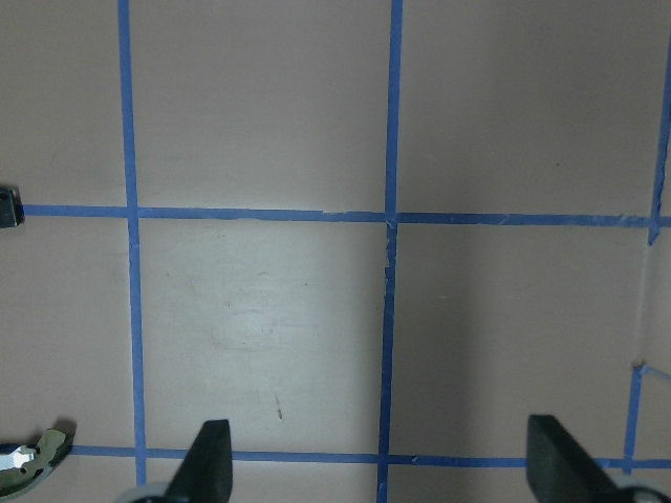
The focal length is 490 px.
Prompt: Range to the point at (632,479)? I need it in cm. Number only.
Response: 48.1

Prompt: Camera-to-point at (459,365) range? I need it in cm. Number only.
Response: 46.8

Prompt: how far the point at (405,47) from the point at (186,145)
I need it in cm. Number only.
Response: 21.5

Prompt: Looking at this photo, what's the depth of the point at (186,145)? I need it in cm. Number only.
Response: 44.4

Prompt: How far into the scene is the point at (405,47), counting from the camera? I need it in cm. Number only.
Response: 43.0

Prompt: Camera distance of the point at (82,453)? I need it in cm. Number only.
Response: 48.6

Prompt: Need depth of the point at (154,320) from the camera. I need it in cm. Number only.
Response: 46.6

